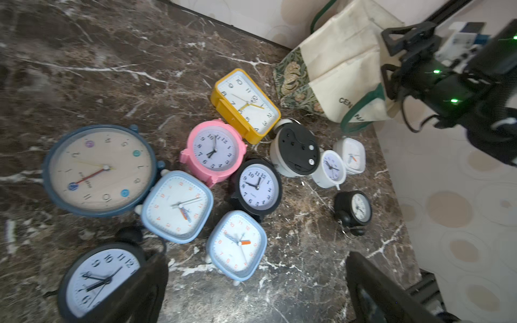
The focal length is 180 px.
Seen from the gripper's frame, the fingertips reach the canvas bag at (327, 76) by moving 17 centimetres right, 6 centimetres up and 40 centimetres forward.
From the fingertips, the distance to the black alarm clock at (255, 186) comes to 26 centimetres.
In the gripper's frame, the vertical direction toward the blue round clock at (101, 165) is down.
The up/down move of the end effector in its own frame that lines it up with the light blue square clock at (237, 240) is 17 centimetres down.
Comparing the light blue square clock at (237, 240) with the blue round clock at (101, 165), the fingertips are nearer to the light blue square clock.
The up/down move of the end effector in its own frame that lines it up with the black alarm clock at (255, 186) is 11 centimetres down.
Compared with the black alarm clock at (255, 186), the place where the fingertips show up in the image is lower.
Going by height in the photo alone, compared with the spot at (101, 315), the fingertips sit higher.
